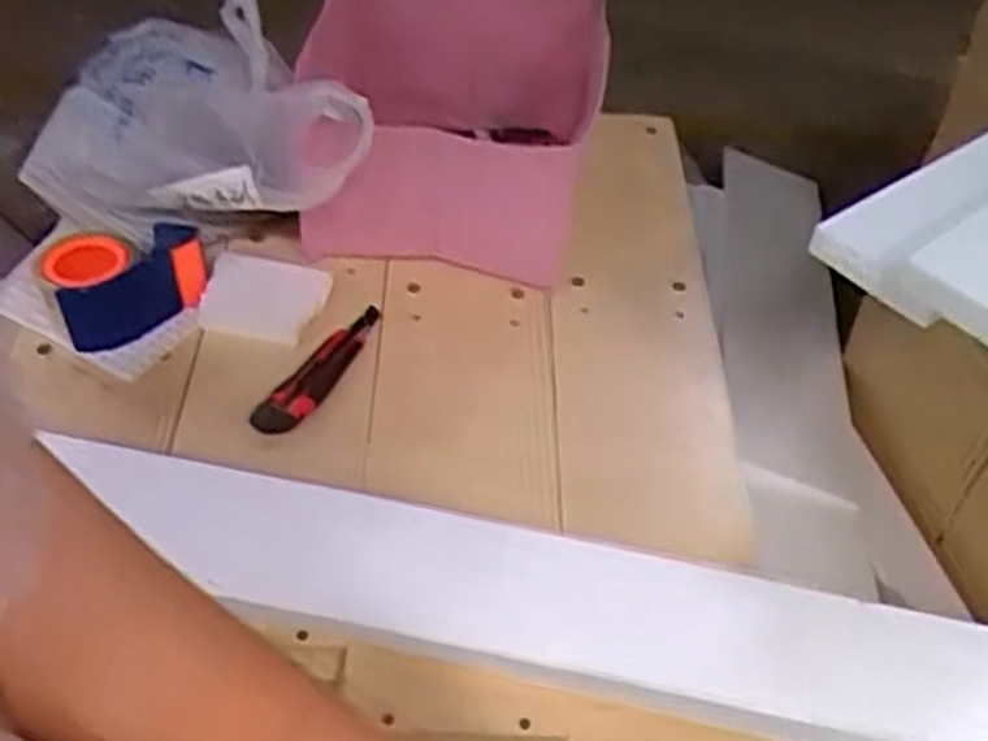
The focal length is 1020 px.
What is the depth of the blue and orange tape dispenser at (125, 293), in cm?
91.4
